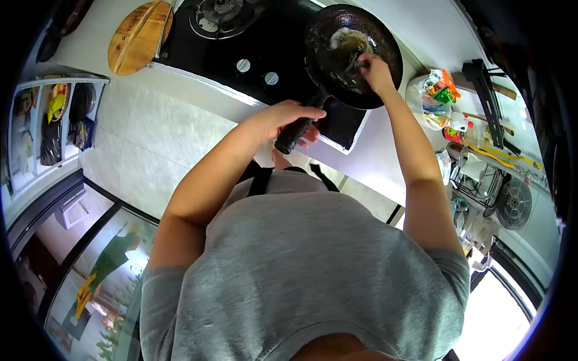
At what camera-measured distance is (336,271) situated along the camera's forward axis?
169mm

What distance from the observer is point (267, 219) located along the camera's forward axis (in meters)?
0.21

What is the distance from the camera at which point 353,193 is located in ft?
4.06

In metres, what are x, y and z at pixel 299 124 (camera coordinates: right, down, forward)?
(0.027, -0.107, 0.353)

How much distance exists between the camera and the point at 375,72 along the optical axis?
351 millimetres

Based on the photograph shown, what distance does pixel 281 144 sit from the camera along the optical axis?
0.35 m

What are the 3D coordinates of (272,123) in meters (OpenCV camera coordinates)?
(-0.024, -0.098, 0.317)

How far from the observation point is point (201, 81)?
465 mm

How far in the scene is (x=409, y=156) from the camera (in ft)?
1.02

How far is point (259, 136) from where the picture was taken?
317 mm

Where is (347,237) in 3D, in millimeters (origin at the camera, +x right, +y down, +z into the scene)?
(72, 68, 199)

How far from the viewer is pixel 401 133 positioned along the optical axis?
1.055 feet
